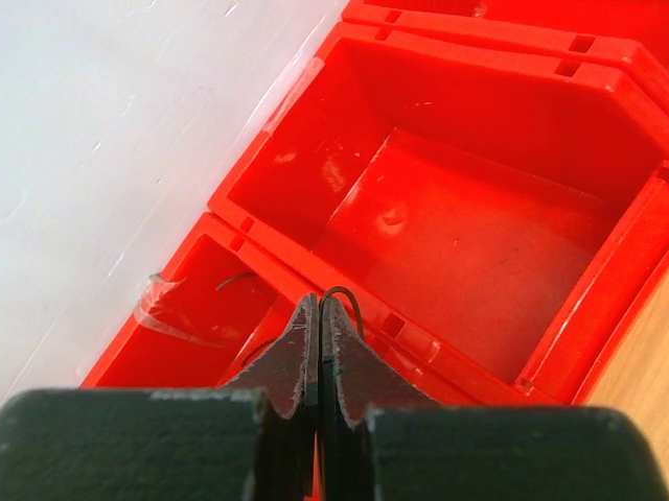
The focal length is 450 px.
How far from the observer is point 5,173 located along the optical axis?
16.7cm

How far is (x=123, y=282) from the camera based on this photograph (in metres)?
0.219

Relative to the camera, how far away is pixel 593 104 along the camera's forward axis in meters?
0.160

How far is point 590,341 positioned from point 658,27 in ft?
0.578

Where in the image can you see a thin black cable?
(351,299)

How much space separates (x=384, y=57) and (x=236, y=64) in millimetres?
70

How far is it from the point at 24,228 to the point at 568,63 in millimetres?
218

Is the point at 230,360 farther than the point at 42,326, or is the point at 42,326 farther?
the point at 230,360

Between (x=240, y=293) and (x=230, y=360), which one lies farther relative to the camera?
(x=230, y=360)

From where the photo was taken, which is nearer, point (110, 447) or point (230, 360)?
point (110, 447)

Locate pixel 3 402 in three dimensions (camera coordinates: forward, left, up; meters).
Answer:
(0.204, 0.154, -0.071)

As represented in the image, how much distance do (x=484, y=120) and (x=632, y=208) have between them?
0.256ft

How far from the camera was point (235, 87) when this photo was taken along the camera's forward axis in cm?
21.7

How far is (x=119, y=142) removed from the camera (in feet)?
0.627

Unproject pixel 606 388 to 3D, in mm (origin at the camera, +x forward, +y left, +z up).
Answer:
(185, -111, -57)

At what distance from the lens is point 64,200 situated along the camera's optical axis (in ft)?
0.610

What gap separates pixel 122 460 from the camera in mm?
31

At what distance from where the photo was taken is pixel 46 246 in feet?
0.619
